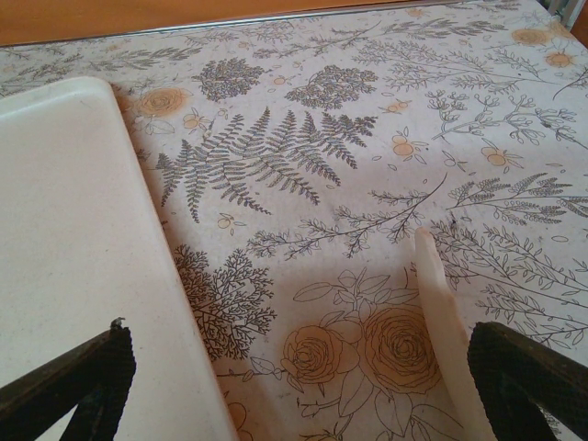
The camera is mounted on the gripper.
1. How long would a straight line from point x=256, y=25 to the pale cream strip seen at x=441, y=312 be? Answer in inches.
12.6
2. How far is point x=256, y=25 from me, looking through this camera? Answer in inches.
13.8
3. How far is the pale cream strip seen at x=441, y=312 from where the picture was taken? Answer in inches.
6.3
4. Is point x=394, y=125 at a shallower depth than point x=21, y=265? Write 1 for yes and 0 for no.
0
